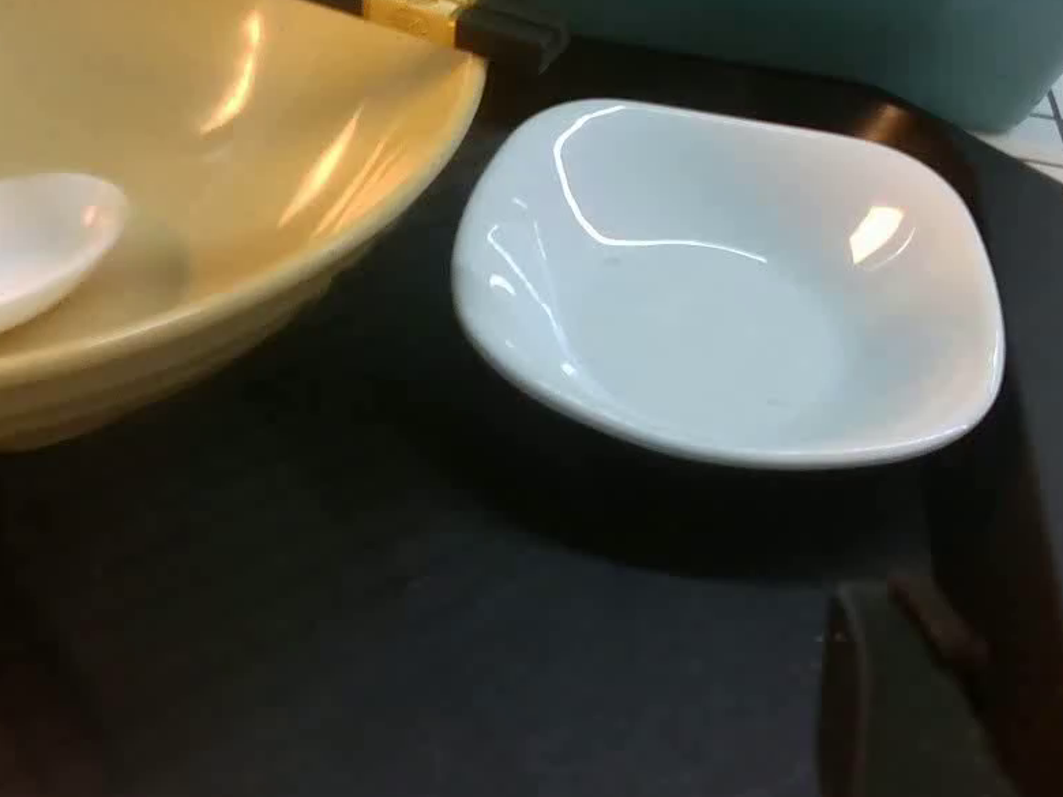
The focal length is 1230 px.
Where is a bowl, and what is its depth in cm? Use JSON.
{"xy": [729, 293], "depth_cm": 28.4}
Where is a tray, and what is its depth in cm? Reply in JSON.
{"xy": [348, 593], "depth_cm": 23.0}
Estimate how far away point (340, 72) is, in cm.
27.5
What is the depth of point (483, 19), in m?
0.229
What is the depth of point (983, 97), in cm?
34.9
